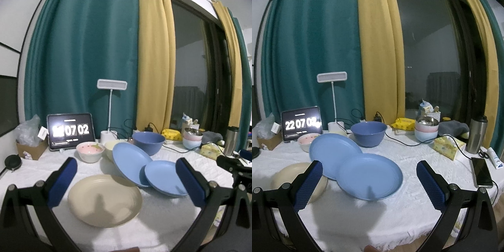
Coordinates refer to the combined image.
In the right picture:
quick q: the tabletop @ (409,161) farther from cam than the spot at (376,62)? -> no
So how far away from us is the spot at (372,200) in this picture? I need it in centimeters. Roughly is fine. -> ~25 centimeters
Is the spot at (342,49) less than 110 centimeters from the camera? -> yes
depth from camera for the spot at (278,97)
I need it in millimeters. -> ~574 millimeters
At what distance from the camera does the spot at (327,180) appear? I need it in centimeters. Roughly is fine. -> ~30 centimeters
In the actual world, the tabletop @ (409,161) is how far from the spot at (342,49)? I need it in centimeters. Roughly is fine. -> ~66 centimeters
